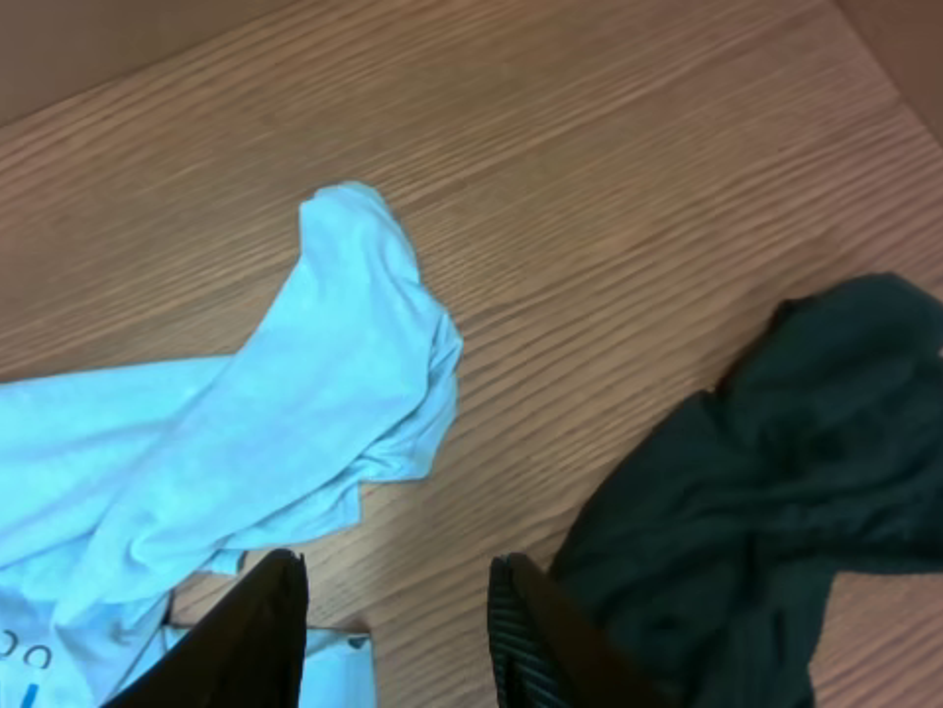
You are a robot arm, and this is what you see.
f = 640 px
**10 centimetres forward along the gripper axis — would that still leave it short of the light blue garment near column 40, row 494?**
Yes.

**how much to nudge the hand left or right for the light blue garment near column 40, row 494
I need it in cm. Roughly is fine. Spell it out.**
Twenty-one centimetres left.

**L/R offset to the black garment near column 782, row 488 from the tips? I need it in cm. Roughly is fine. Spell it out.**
Twenty-two centimetres right.

